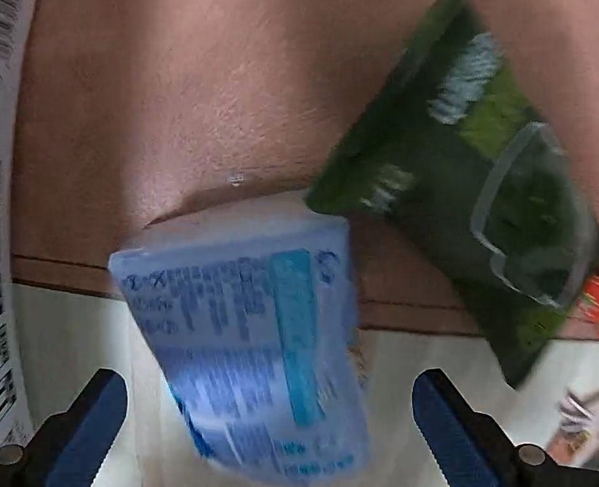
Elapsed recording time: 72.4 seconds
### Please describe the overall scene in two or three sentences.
The view shows a pale blue and white package covered in printed text, with a dark green packet to its upper right. They are seen against a brown surface and a paler area along the lower part of the image. Two dark gripper fingertips enter from the bottom corners, and partial views of other printed or colourful items appear at the left and right edges.

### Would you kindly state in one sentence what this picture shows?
The picture shows a close view of a blue and white printed package and a dark green packet, with two gripper fingertips near the bottom corners.

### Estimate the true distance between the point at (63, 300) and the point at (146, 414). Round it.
Roughly 0.06 m

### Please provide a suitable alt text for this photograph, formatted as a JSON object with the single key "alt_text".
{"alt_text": "A blue and white printed package and a dark green packet seen from above, between two dark gripper fingertips"}

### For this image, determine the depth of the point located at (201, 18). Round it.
Roughly 0.10 m

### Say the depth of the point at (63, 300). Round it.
Roughly 0.12 m

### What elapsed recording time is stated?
The stated elapsed recording time is 72.4 seconds.

